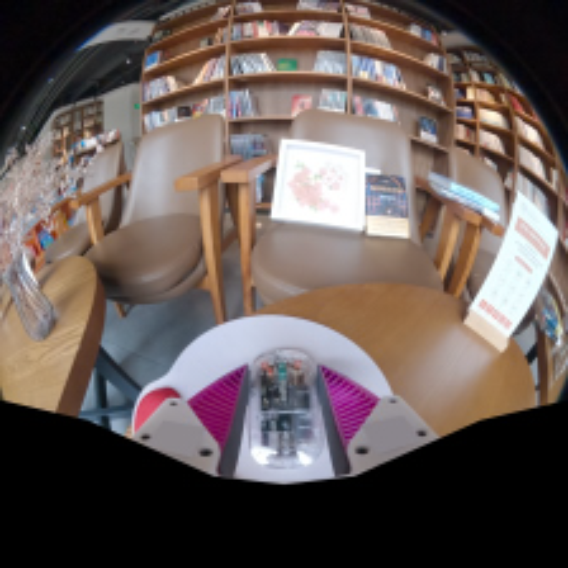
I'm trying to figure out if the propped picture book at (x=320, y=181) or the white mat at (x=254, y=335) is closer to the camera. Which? The white mat.
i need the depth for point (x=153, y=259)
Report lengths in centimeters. 52.9 cm.
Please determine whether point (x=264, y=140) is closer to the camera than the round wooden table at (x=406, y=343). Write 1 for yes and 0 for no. 0
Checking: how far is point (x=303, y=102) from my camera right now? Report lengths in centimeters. 132.7 cm.
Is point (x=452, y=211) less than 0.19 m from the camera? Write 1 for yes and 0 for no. 0
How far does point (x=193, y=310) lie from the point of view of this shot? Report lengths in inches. 37.7 in.
